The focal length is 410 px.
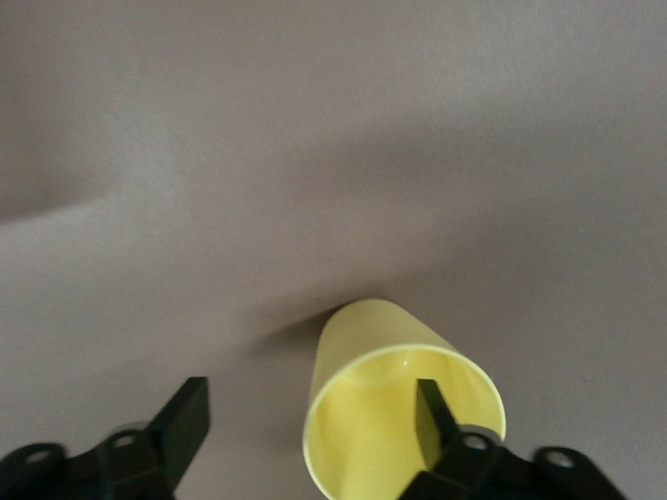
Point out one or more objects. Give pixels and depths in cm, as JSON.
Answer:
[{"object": "cup", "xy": [364, 418], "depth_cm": 21.3}]

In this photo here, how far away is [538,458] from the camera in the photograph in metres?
0.10

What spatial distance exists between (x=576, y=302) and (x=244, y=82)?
22.0cm

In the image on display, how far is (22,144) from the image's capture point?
0.19 m

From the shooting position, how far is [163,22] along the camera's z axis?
186mm

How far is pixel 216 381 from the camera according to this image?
22.6 cm

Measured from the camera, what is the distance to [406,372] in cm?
22.9

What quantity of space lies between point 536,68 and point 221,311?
0.21m

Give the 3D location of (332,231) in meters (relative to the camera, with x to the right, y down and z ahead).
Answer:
(-0.002, -0.012, 0.214)

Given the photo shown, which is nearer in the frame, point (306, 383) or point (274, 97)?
point (274, 97)

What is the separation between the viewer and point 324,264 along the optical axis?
217 millimetres

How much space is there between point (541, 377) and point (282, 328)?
0.523 feet

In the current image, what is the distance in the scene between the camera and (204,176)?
0.662 feet

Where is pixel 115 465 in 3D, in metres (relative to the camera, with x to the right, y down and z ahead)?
(-0.054, 0.051, 0.097)

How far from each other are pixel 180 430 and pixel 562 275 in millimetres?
212

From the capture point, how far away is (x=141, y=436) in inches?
4.34

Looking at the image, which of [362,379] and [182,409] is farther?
[362,379]

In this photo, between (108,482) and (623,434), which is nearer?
(108,482)
